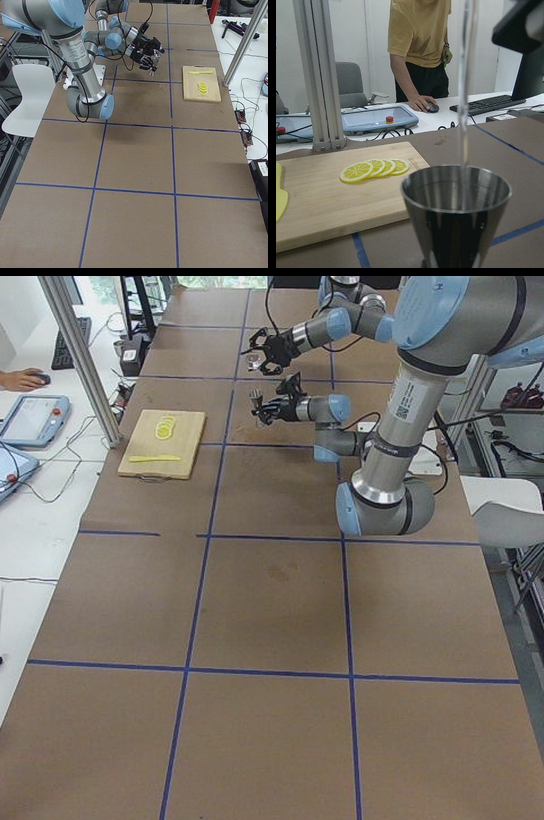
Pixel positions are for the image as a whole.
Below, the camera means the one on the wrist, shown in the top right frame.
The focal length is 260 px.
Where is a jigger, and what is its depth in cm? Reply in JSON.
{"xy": [456, 215], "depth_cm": 9.8}
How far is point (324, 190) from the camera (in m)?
0.416
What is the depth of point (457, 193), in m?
0.143
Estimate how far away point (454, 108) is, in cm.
125.3
